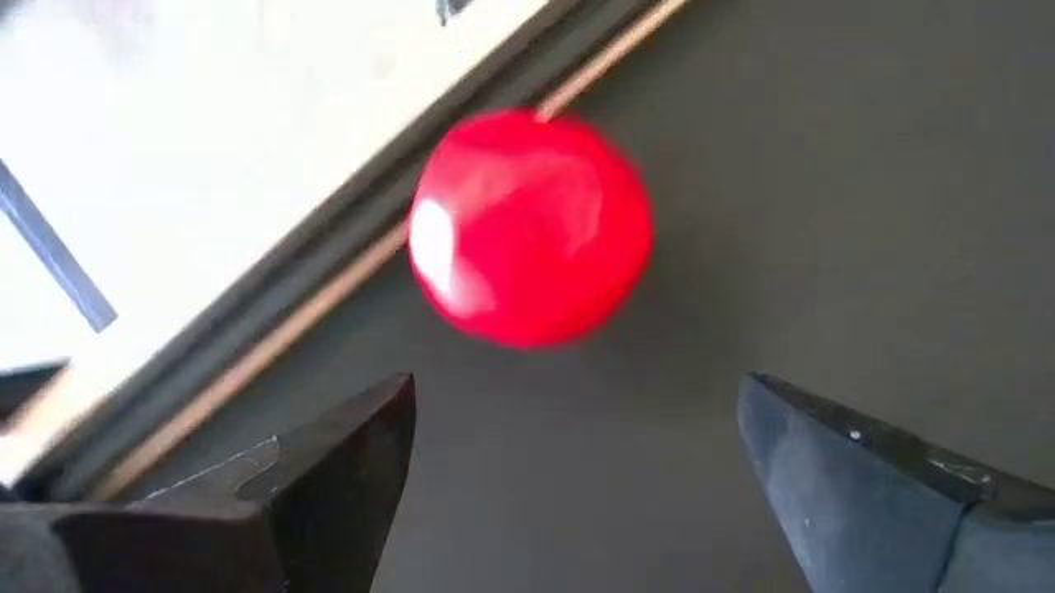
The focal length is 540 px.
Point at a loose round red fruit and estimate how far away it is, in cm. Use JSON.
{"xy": [528, 229], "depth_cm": 13.0}
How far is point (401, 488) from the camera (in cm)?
9.7
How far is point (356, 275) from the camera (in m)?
0.19
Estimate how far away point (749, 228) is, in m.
0.17
